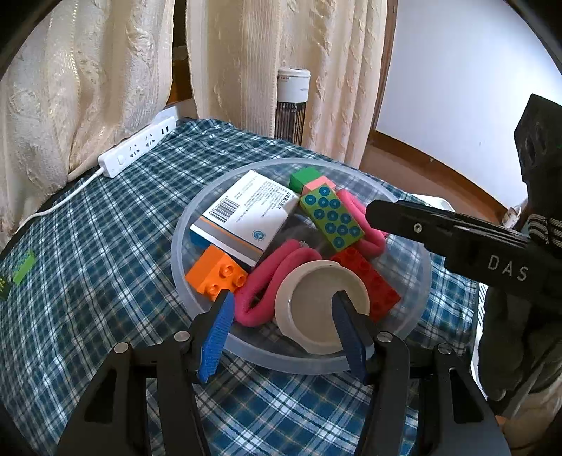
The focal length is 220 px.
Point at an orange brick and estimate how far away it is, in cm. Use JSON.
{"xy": [216, 275], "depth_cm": 13.4}
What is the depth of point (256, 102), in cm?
45.6
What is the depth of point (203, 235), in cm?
16.5
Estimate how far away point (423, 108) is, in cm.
163.5
